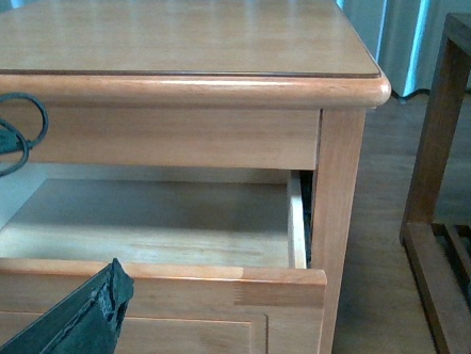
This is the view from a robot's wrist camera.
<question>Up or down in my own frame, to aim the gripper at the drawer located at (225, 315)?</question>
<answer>Down.</answer>
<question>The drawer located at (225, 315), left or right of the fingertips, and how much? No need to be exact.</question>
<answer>Left by 1 in.</answer>
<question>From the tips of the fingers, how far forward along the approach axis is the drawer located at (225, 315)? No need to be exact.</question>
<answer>5 in.</answer>
